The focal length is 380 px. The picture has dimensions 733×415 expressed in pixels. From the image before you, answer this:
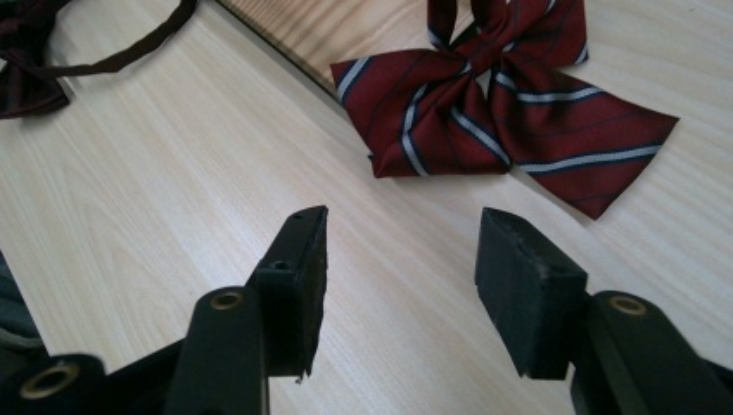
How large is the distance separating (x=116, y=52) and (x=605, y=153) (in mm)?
335

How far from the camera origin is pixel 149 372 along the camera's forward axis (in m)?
0.063

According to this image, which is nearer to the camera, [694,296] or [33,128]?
[694,296]

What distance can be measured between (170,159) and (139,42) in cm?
9.2

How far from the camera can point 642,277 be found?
6.61 inches

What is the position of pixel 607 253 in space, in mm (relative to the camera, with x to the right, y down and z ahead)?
(112, 21, 173)

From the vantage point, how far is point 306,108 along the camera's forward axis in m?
0.232

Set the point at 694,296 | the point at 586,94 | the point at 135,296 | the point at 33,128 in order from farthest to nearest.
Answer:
1. the point at 33,128
2. the point at 135,296
3. the point at 586,94
4. the point at 694,296

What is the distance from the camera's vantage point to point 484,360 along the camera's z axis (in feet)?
0.571

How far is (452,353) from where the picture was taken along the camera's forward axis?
178mm

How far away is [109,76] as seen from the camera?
279mm

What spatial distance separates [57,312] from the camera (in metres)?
0.237

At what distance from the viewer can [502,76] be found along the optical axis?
0.578 ft

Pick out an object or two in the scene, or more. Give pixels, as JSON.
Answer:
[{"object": "striped tie", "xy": [502, 130]}]

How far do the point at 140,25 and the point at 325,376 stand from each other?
0.942 feet

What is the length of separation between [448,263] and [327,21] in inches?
6.41

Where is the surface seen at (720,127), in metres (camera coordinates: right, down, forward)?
(0.165, -0.037, 0.174)

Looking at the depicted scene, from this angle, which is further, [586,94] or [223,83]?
[223,83]
